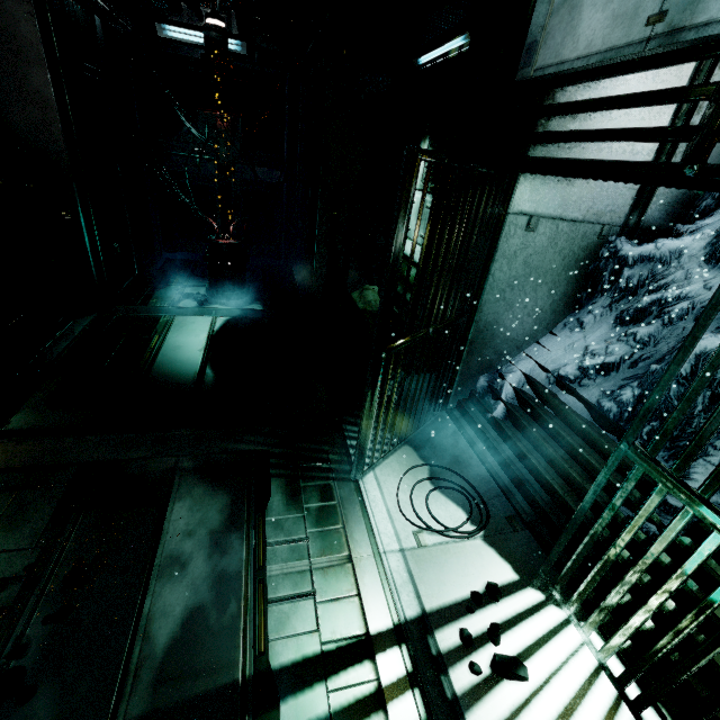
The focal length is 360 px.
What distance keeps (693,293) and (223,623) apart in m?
4.89

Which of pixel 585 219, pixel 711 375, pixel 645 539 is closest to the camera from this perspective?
pixel 711 375

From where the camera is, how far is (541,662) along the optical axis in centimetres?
252

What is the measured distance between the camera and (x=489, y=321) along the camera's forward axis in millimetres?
4430

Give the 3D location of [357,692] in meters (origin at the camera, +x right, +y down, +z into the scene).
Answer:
(-0.02, 2.08, 2.25)

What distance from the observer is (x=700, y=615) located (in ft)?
6.37

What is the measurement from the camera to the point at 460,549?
320 centimetres

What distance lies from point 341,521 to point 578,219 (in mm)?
4074

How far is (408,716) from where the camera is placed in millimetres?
2186

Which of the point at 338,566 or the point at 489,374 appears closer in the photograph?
the point at 338,566

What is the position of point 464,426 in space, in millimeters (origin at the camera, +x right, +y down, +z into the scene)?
(1352, 869, 4676)

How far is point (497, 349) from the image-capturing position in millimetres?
4688

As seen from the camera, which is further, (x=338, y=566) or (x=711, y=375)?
(x=338, y=566)

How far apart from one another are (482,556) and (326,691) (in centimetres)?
162

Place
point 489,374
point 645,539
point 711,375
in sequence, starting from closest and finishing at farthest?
point 711,375
point 645,539
point 489,374

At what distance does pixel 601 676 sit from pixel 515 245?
12.4ft

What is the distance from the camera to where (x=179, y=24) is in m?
6.91

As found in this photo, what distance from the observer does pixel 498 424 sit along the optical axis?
4355mm

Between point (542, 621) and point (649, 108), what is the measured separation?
4.81m

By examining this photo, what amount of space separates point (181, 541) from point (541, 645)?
9.35 ft

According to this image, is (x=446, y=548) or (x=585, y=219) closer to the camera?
(x=446, y=548)

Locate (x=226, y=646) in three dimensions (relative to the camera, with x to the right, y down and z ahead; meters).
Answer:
(-0.87, 1.88, 2.36)

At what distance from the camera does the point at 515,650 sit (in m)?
2.56
